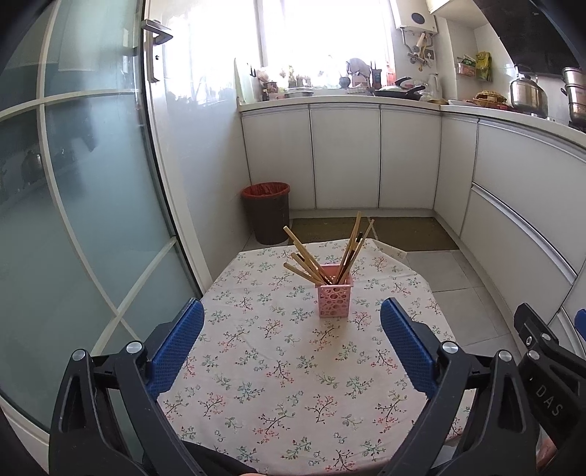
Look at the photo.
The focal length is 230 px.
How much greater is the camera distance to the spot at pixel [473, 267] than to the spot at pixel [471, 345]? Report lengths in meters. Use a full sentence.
How much farther the spot at pixel [473, 267] is than the spot at pixel [471, 345] from the camera: 0.327 m.
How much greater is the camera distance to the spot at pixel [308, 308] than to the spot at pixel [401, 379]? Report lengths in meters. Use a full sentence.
How much farther the spot at pixel [308, 308] is than the spot at pixel [401, 379] from the camera: 0.194 m.
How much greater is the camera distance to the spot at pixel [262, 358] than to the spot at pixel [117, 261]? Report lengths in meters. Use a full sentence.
How much farther the spot at pixel [262, 358] is than the spot at pixel [117, 261] from the camera: 0.097 m.
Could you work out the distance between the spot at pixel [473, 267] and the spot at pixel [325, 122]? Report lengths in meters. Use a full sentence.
From the spot at pixel [473, 267] to the spot at pixel [325, 122] it is 1.120 m.
